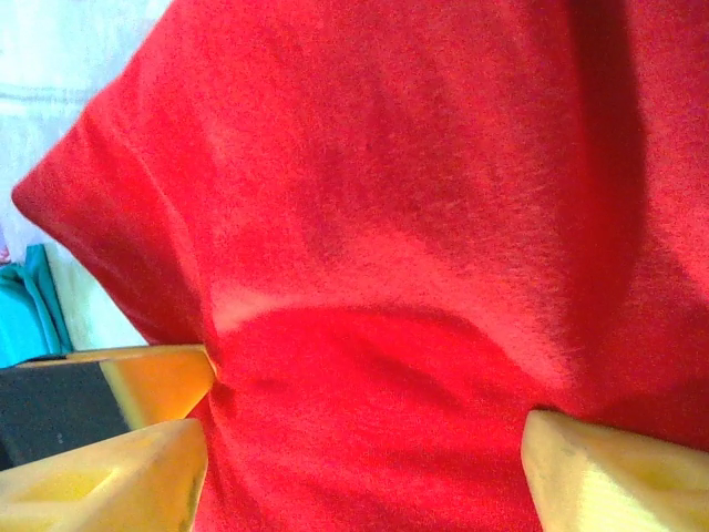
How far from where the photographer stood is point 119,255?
20.2 cm

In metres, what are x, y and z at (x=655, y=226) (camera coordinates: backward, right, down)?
(-0.074, 0.051, -0.007)

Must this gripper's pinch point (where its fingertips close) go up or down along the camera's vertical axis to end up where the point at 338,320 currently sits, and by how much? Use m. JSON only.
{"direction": "up", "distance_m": 0.021}

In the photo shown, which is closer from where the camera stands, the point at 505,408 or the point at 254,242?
the point at 505,408

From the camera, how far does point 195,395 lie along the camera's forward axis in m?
0.158

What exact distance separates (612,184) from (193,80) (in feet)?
0.398

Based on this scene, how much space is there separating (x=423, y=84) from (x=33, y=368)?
0.469ft

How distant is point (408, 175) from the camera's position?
0.095 meters

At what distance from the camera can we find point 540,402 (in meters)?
0.091

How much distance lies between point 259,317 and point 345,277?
0.042m

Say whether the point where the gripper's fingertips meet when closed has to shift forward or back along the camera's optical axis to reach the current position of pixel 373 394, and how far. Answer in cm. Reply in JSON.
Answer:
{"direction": "forward", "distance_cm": 2.6}

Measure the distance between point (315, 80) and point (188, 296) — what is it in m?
0.110

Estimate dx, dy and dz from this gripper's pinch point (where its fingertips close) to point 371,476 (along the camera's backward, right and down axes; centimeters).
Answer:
(-3.2, 0.2, 2.4)

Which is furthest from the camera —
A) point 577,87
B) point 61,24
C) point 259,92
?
point 61,24

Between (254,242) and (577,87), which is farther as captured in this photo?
(254,242)

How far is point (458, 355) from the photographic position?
0.330 ft

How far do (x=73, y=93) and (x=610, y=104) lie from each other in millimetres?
315

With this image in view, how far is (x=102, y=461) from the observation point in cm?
7.2

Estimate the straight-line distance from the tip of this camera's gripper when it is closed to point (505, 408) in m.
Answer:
0.032

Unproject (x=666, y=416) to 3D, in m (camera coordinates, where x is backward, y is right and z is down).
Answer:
(-0.078, 0.056, 0.027)

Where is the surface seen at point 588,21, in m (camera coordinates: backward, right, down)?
(-0.070, 0.038, -0.040)

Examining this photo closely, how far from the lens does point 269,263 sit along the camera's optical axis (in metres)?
0.125

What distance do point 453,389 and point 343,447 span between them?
4.5 centimetres

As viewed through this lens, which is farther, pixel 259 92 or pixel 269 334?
pixel 269 334

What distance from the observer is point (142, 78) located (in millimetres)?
154

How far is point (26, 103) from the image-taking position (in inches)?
14.13

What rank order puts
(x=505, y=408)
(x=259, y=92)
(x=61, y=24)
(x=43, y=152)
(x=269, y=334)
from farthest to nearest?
(x=43, y=152) → (x=61, y=24) → (x=269, y=334) → (x=259, y=92) → (x=505, y=408)
